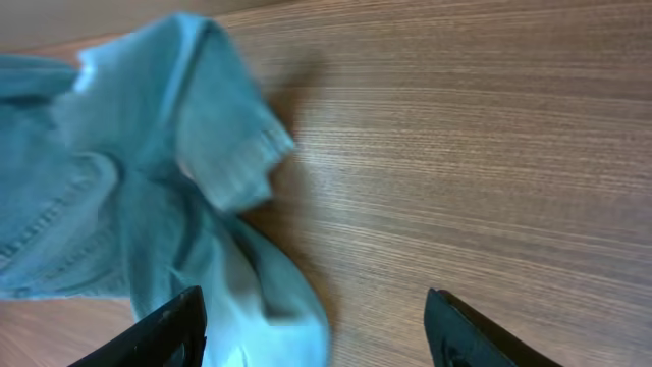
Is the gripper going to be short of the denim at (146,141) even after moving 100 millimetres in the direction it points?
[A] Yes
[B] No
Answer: [A] Yes
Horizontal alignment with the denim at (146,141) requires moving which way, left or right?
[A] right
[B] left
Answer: [B] left
